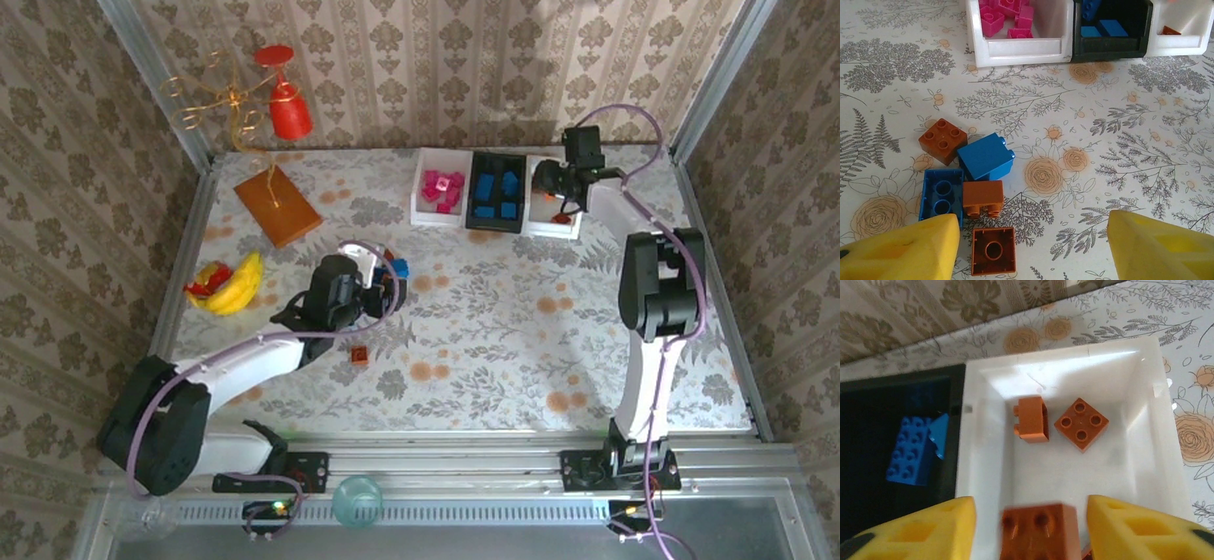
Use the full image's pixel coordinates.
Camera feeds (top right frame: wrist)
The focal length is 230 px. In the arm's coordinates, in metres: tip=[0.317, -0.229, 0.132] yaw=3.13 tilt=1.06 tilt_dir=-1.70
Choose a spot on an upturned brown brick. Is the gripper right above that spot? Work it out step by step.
Upturned brown brick: at (993, 251)
Going straight down, the gripper lands at: (1009, 254)
Gap right in the image ≈ -0.011 m
Gap up in the image ≈ 0.002 m
Image right, in the arm's axes = (cos(yaw), sin(yaw)) = (cos(3.13), sin(3.13)) = (-1.000, 0.012)
Image up, in the arm's axes = (-sin(yaw), cos(yaw)) = (-0.012, -1.000)
Move = gap right × image right + gap up × image up = -0.011 × (-1.000, 0.012) + 0.002 × (-0.012, -1.000) = (0.011, -0.002) m
New position = tip + move = (0.317, -0.229) + (0.011, -0.002) = (0.328, -0.231) m
Distance to move = √(0.011² + (-0.002)²) = 0.011 m
Lined up (within 0.02 m)? 0.011 < 0.02, so yes
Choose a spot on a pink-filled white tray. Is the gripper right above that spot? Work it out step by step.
Pink-filled white tray: at (1022, 52)
Going straight down, the gripper lands at: (1009, 254)
Gap right in the image ≈ 0.005 m
Gap up in the image ≈ 0.212 m
Image right, in the arm's axes = (cos(yaw), sin(yaw)) = (cos(3.13), sin(3.13)) = (-1.000, 0.012)
Image up, in the arm's axes = (-sin(yaw), cos(yaw)) = (-0.012, -1.000)
Move = gap right × image right + gap up × image up = 0.005 × (-1.000, 0.012) + 0.212 × (-0.012, -1.000) = (-0.008, -0.212) m
New position = tip + move = (0.317, -0.229) + (-0.008, -0.212) = (0.309, -0.441) m
Distance to move = √((-0.008)² + (-0.212)²) = 0.212 m
Lined up (within 0.02 m)? 0.212 ≥ 0.02, so no
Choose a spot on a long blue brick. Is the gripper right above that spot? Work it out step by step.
Long blue brick: at (940, 197)
Going straight down, the gripper lands at: (1009, 254)
Gap right in the image ≈ -0.057 m
Gap up in the image ≈ 0.041 m
Image right, in the arm's axes = (cos(yaw), sin(yaw)) = (cos(3.13), sin(3.13)) = (-1.000, 0.012)
Image up, in the arm's axes = (-sin(yaw), cos(yaw)) = (-0.012, -1.000)
Move = gap right × image right + gap up × image up = -0.057 × (-1.000, 0.012) + 0.041 × (-0.012, -1.000) = (0.057, -0.042) m
New position = tip + move = (0.317, -0.229) + (0.057, -0.042) = (0.374, -0.271) m
Distance to move = √(0.057² + (-0.042)²) = 0.071 m
Lined up (within 0.02 m)? 0.071 ≥ 0.02, so no
